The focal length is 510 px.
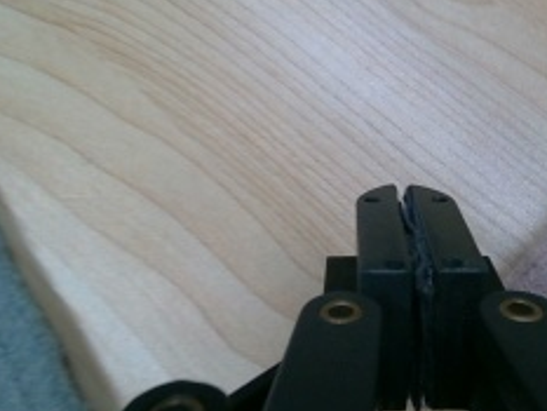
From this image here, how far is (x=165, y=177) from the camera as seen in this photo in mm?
156

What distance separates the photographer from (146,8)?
173 mm

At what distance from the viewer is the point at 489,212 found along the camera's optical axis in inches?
5.29

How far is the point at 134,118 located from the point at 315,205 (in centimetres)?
6.2

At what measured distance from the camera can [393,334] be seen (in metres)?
0.076

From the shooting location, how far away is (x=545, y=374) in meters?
0.053

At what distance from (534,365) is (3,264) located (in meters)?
0.138

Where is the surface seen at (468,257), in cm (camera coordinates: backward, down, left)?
(-7.4, 0.8, -3.0)

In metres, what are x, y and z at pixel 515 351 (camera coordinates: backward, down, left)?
(-0.058, 0.018, -0.029)

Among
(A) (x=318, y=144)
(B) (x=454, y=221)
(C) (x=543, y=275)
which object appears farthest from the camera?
(A) (x=318, y=144)

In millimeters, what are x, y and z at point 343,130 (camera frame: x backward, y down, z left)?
(-149, -22, -21)

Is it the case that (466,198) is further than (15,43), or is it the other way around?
(15,43)

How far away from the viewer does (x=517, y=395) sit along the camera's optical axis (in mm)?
54

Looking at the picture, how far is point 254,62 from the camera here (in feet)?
0.527

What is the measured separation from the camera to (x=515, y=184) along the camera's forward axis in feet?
0.443

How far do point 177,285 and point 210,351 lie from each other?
0.020 m

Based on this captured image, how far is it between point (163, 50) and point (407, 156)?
0.084 m

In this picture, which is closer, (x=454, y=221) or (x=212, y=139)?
(x=454, y=221)

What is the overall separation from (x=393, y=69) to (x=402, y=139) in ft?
0.077

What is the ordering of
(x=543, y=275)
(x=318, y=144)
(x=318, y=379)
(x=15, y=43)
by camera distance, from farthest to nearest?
(x=15, y=43) > (x=318, y=144) > (x=543, y=275) > (x=318, y=379)

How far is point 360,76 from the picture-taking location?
0.501ft

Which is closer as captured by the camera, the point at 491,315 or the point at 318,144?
the point at 491,315

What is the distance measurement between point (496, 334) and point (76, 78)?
15.1 centimetres
